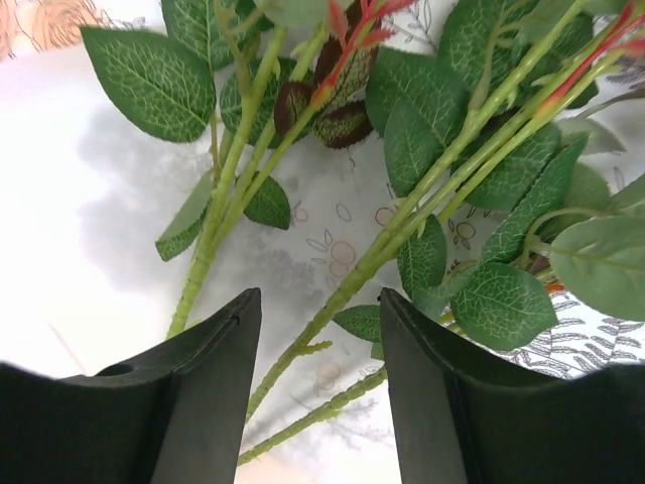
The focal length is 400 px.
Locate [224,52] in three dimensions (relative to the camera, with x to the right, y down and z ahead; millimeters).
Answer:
(-33, -64, 131)

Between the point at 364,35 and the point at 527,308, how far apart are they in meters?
0.11

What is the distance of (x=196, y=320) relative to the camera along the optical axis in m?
0.19

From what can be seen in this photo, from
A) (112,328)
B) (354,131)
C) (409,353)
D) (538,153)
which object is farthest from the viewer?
(112,328)

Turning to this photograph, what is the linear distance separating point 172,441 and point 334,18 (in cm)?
10.8

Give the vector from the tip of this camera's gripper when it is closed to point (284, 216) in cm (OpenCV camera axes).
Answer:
(-1.5, -3.2, 1.8)

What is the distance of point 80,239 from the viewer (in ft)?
0.59

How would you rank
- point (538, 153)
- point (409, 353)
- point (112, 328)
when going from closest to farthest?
1. point (409, 353)
2. point (538, 153)
3. point (112, 328)

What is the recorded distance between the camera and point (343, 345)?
0.18m

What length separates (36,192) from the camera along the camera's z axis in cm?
17.6

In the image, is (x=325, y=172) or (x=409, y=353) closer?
(x=409, y=353)

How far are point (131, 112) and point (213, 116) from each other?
1.47 inches

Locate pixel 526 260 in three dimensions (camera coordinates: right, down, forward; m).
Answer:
(0.072, 0.005, 0.138)

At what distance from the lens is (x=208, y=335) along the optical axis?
9.7 cm

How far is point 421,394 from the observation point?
0.09 metres

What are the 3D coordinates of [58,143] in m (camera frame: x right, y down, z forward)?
(-0.113, -0.044, 0.168)

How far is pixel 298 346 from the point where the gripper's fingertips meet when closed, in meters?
0.02

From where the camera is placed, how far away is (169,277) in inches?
7.19

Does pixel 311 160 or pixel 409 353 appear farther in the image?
pixel 311 160

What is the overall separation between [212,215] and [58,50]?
9.7cm

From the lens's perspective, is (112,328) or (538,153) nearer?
(538,153)

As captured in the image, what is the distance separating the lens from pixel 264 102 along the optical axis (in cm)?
12.5

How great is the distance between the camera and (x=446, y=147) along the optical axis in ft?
0.42

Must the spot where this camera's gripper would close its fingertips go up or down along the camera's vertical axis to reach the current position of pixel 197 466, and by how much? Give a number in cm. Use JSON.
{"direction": "down", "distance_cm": 2.4}

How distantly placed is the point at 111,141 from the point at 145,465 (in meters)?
0.14

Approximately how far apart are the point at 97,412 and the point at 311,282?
132 mm

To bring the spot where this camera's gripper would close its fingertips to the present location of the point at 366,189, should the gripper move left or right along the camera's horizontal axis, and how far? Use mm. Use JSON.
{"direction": "right", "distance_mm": 19}
